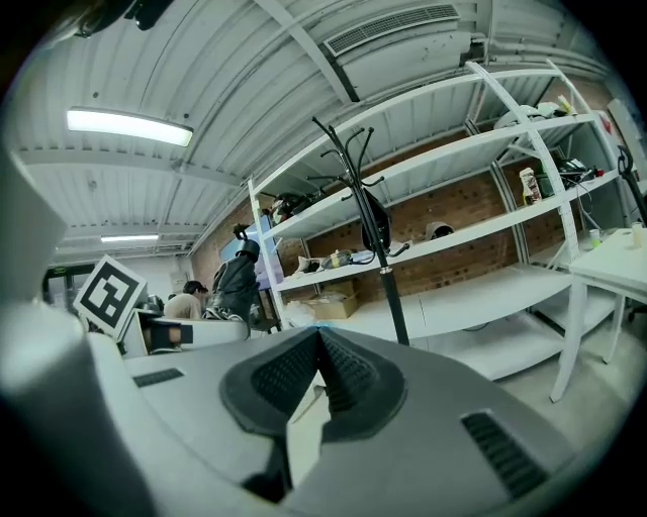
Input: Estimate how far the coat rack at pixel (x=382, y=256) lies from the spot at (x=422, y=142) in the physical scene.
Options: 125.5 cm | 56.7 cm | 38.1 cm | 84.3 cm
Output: 125.5 cm
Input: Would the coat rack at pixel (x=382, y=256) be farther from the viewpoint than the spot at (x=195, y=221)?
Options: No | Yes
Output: No
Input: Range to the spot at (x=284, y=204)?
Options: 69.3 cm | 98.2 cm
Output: 98.2 cm
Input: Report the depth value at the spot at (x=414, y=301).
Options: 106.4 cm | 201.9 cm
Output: 106.4 cm
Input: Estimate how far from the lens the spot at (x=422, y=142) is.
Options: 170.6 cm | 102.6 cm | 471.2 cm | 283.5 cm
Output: 102.6 cm
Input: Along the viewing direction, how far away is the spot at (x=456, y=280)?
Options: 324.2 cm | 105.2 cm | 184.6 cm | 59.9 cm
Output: 105.2 cm
